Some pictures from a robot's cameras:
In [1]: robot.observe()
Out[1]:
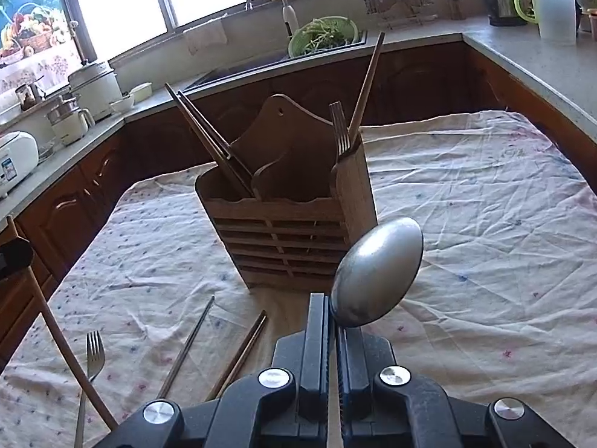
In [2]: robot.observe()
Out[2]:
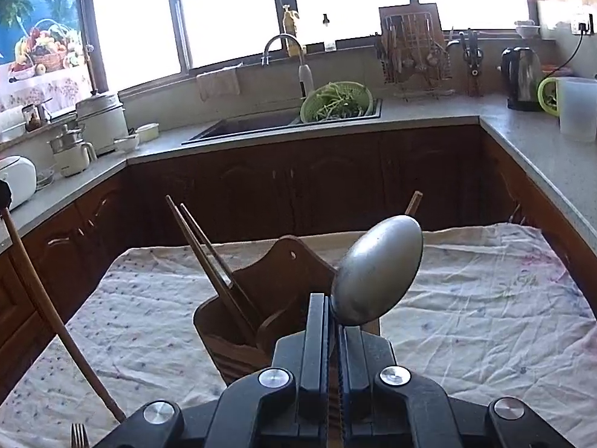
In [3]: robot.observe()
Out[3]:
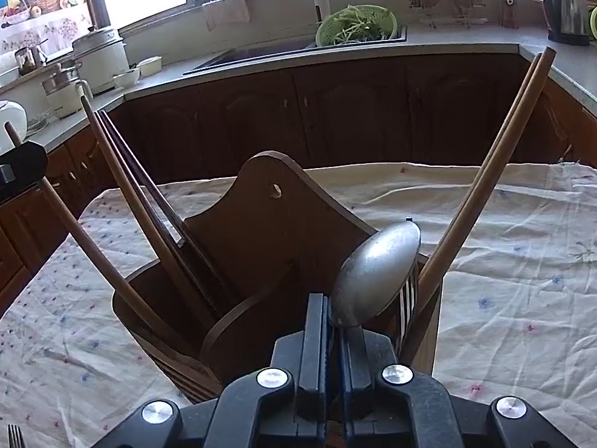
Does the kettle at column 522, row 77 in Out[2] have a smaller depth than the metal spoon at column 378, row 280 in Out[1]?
no
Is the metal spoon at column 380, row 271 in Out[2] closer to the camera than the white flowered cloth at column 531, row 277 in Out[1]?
yes
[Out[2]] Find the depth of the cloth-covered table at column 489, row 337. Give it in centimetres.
39.2 cm
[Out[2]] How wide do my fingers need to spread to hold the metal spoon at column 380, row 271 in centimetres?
2.0 cm
